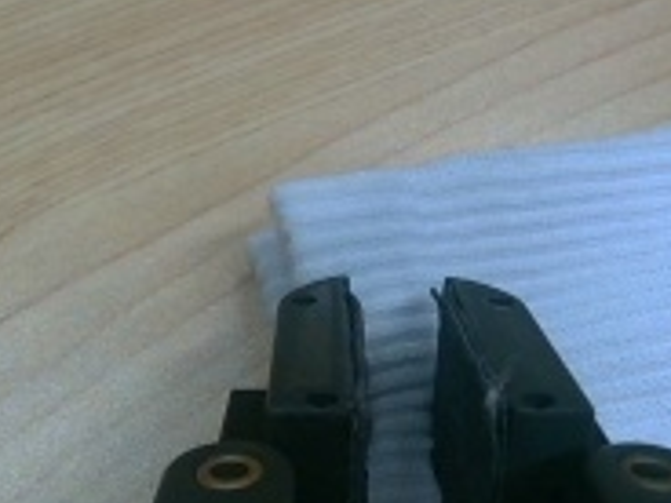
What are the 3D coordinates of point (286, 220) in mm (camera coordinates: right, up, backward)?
(-7, 4, -112)

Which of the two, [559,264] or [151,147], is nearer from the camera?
[559,264]

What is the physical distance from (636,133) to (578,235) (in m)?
0.039

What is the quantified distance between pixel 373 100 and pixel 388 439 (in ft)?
0.233

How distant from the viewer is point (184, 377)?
119mm

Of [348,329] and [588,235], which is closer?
[348,329]

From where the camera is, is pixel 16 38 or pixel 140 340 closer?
pixel 140 340

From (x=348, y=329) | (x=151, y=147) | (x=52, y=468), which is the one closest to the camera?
(x=348, y=329)

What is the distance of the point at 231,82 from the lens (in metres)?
0.147

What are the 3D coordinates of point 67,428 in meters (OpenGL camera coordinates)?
(-0.040, -0.026, -0.114)

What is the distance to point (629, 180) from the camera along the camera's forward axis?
4.95 inches

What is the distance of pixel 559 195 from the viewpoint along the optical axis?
12.2 cm

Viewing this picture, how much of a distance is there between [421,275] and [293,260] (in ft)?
0.058

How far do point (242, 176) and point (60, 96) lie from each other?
3.7 cm

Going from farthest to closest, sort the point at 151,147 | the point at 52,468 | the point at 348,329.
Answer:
the point at 151,147
the point at 52,468
the point at 348,329

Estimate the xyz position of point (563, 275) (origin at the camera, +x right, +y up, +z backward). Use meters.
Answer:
(0.033, -0.004, -0.114)

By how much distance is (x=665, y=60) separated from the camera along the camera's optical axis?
0.516 ft

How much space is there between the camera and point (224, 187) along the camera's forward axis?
13.6 centimetres

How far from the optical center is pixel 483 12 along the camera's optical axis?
0.160 metres

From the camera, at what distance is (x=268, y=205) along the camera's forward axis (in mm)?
135

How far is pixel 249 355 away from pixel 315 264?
0.90 inches

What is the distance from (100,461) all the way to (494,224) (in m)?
0.067

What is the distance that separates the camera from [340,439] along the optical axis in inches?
2.93
